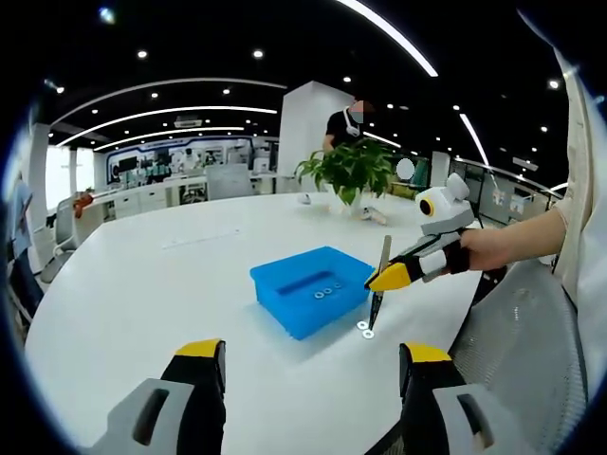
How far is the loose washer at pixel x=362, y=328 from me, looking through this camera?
Somewhere near 26.0 cm.
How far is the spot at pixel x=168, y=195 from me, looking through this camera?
Somewhere near 208.6 cm.
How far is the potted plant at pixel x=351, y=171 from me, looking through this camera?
Somewhere near 66.0 cm.
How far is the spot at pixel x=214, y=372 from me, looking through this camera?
Somewhere near 7.0 cm.
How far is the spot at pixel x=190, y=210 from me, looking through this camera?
Somewhere near 77.9 cm.
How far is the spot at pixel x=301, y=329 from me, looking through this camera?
Somewhere near 22.5 cm.
